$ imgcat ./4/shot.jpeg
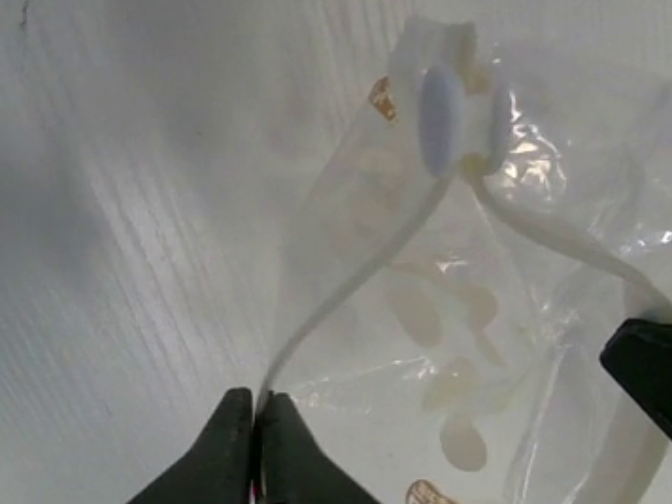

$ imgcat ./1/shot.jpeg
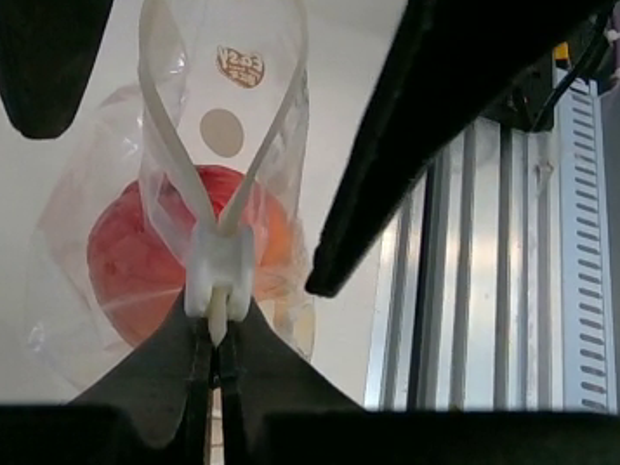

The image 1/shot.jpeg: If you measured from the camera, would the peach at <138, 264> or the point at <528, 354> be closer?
peach at <138, 264>
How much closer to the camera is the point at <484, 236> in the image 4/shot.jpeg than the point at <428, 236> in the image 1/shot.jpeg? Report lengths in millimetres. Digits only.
230
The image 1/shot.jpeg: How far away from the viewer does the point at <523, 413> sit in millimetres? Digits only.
36
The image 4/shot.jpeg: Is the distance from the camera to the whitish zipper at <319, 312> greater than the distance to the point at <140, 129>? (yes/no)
Yes.
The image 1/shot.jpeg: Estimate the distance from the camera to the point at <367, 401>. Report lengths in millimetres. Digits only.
404
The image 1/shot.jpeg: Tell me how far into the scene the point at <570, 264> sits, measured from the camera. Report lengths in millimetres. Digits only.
495
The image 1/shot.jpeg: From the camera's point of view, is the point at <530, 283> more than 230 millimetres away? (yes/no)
Yes.
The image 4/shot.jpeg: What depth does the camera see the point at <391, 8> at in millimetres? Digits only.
214
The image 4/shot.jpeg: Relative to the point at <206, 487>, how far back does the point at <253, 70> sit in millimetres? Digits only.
111
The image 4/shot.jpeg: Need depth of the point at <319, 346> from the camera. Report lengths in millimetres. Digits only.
226
